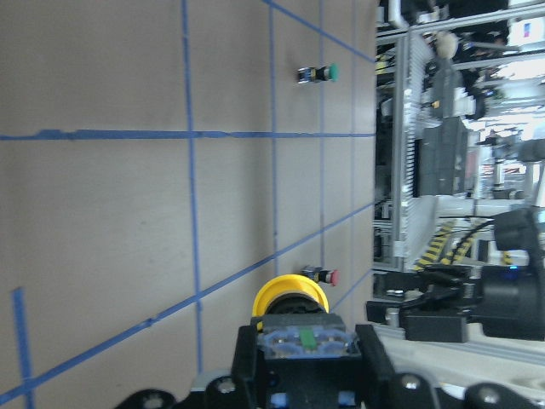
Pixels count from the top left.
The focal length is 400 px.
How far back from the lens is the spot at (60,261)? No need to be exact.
Around 40 cm.

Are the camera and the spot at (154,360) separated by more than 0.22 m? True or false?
True.

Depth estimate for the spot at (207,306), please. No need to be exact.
62 cm or so.

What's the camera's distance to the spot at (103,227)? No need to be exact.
That's 45 cm.

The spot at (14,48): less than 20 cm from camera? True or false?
False.

